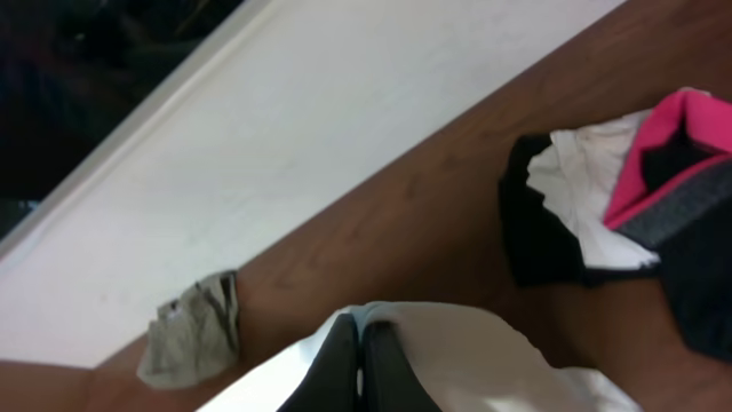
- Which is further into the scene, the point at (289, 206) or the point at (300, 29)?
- The point at (289, 206)
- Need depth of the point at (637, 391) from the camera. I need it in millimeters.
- Approx. 396 mm
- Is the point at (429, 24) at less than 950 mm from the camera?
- Yes
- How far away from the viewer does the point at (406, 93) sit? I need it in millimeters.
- Approx. 635 mm
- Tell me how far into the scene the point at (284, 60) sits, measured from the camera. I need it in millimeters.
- Approx. 544 mm
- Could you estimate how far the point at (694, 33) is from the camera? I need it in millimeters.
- Approx. 524 mm
